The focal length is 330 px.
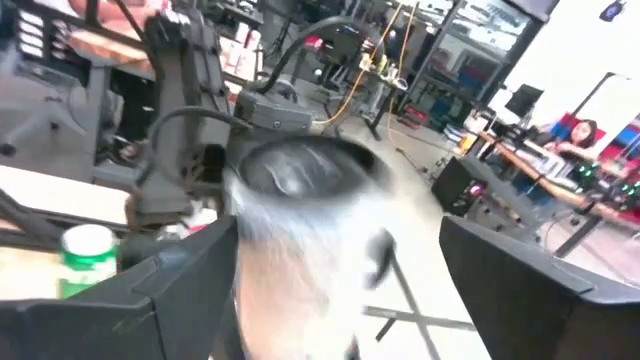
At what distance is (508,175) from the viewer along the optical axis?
3.44m

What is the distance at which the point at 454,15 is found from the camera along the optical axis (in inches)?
185.54

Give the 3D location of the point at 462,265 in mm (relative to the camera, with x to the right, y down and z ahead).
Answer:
(42, 25, 94)

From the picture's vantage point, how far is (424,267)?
245.4 centimetres

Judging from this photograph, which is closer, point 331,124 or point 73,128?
point 73,128

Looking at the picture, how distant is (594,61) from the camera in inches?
135.13

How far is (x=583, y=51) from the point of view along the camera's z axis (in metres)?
3.58

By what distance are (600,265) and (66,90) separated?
5035mm

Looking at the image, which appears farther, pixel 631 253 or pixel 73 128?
pixel 631 253

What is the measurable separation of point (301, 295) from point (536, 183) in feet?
11.82

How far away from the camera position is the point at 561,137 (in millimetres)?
3260

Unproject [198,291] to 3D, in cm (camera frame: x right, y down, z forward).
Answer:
(-2.8, 2.7, 7.6)

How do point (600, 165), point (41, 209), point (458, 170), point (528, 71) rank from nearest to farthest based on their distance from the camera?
1. point (41, 209)
2. point (600, 165)
3. point (458, 170)
4. point (528, 71)

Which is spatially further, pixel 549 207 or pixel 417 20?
pixel 417 20

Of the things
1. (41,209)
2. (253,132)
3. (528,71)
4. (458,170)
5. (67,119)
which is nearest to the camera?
(253,132)

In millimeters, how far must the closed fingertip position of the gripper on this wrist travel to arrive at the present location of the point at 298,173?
28

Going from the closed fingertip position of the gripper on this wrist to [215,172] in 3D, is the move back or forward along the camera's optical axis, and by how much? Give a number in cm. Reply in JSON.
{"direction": "forward", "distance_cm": 20.8}

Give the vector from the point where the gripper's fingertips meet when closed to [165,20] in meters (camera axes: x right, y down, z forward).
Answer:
(-0.197, -0.212, 0.287)

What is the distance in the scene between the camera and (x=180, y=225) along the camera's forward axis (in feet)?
1.79

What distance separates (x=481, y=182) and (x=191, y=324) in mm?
3649

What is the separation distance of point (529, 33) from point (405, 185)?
315.8cm

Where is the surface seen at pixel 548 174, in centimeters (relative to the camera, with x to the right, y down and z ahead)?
(204.2, -3.1, 284.8)

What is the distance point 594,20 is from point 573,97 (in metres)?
0.96

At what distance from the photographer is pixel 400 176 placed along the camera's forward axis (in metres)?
3.80

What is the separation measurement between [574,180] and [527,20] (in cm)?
302.0

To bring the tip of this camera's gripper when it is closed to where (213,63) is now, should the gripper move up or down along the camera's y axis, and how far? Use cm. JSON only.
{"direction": "up", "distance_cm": 15.9}

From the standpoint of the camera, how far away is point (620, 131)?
3.37 metres
